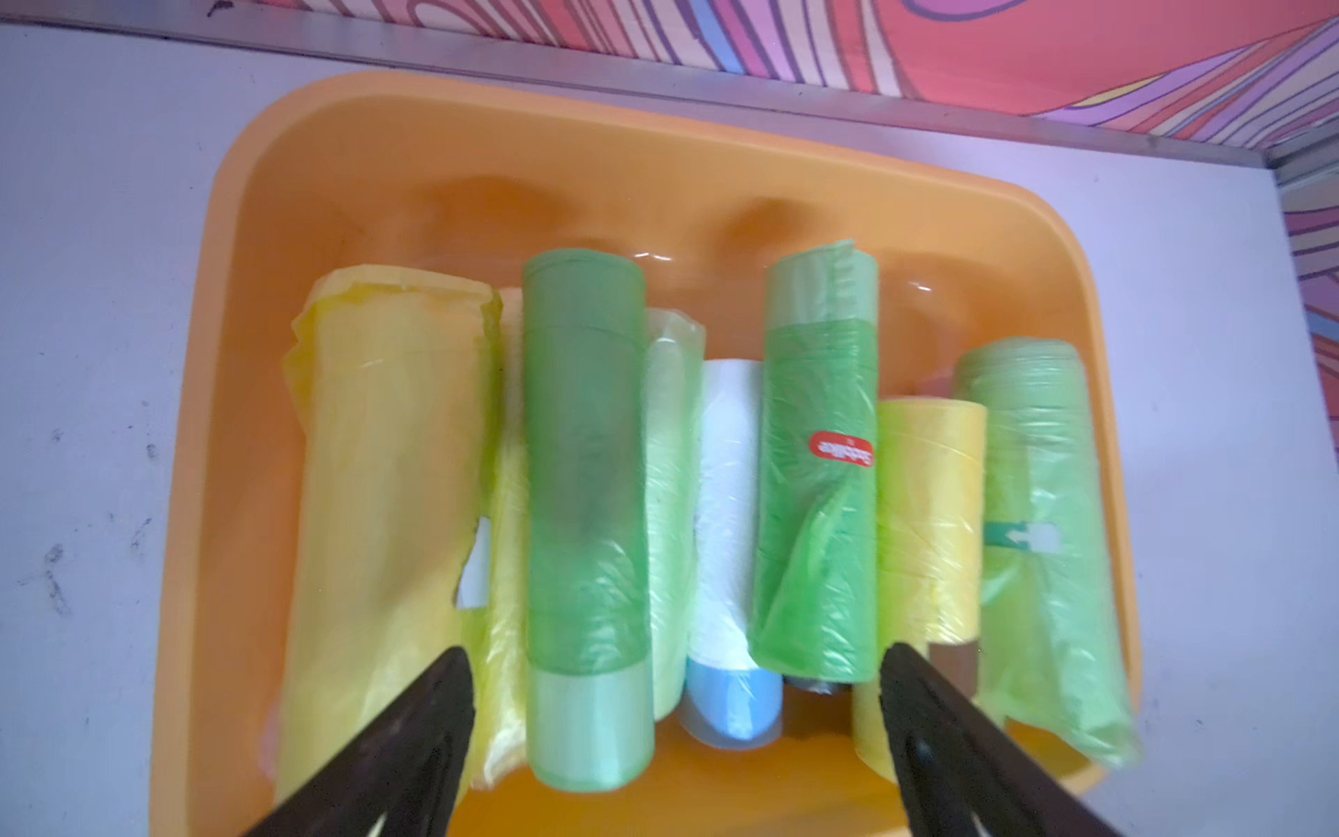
From where the picture was taken, the slim yellow roll located at x=932, y=508 is about 17.2 cm away.
Between the storage box and the white roll located at x=727, y=508, the nearer to the camera turns out to be the storage box.
Measured from the camera, the closer of the fat yellow roll located at x=384, y=470 and the pale lime roll located at x=673, y=508 is the fat yellow roll.
The breadth of the red-labelled green roll located at x=817, y=543 is about 4.2 cm.
Of the darker green roll located at x=586, y=470 and the crinkly green roll located at x=1043, y=543, the camera is farther from the crinkly green roll.
